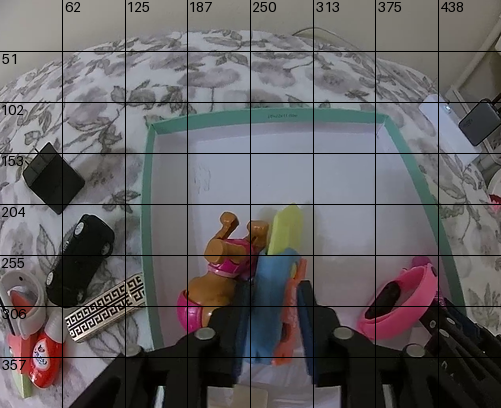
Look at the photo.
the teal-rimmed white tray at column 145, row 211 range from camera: 15 cm
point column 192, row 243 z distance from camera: 17 cm
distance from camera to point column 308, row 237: 18 cm
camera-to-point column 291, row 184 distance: 20 cm
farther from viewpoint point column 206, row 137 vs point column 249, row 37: point column 249, row 37
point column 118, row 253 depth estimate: 17 cm
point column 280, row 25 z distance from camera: 34 cm
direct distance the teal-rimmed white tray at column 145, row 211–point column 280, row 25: 39 cm
